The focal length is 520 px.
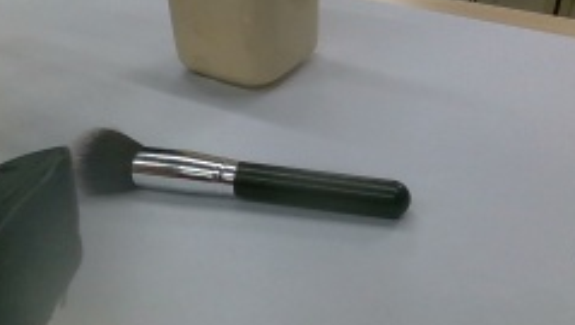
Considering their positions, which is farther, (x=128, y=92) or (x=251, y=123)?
(x=128, y=92)

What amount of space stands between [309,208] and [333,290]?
4.8 cm

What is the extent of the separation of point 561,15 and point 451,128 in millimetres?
1312

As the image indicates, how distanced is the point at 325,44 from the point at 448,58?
3.58 inches

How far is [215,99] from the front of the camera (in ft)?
1.096

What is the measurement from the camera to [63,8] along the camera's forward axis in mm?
481

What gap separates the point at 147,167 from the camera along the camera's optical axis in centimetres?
25.2

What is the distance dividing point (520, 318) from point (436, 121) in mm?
137

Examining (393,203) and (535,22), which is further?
(535,22)

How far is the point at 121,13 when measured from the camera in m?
0.469

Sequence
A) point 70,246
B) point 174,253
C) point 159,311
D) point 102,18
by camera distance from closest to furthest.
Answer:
point 70,246
point 159,311
point 174,253
point 102,18

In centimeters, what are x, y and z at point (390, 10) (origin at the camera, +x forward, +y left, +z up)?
(45.0, -9.0, 13.3)

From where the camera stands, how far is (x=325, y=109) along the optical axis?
1.052 feet

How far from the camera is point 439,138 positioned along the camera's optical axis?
0.292 metres

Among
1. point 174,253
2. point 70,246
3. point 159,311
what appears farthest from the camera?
point 174,253

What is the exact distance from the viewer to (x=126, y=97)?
341mm

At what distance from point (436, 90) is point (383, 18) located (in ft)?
0.416

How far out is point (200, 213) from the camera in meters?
0.249

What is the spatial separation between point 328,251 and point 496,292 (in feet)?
0.225

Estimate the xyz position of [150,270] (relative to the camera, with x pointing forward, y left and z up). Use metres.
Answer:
(0.221, 0.058, -0.045)

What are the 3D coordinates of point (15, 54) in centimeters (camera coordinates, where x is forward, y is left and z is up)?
(40.0, 21.3, 8.5)

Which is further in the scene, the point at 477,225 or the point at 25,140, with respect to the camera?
the point at 25,140

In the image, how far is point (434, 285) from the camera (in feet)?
0.693
